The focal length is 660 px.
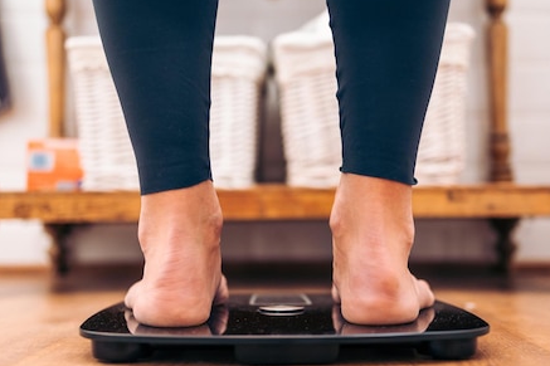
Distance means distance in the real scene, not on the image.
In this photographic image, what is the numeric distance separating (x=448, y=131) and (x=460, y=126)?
0.10 feet

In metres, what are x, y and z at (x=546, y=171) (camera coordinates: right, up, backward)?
(0.66, 0.03, -1.60)

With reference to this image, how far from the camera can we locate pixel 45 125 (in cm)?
164

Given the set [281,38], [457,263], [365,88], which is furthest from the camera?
[457,263]

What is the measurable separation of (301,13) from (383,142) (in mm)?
1070

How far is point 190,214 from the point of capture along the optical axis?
0.64 m

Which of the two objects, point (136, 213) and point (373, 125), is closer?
point (373, 125)

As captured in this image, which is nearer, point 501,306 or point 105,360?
point 105,360

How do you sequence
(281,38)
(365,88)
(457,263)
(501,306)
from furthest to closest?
(457,263) > (281,38) > (501,306) > (365,88)

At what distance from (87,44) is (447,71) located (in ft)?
2.20

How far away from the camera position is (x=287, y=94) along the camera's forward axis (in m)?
1.25

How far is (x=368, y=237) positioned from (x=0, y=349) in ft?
1.33

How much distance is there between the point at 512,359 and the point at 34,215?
2.81ft

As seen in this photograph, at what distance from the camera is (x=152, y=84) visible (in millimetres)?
597

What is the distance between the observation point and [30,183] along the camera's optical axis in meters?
1.34

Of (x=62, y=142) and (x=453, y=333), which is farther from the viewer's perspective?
(x=62, y=142)

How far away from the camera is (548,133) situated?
5.27 ft

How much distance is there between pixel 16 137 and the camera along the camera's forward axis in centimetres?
164

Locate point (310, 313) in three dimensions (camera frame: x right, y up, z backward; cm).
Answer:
(4, -14, -72)

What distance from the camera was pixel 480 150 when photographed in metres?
1.61

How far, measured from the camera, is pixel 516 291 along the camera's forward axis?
121 centimetres

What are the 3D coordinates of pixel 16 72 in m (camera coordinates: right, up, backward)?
(-0.63, 0.27, -1.64)

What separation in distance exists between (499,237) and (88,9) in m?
1.14
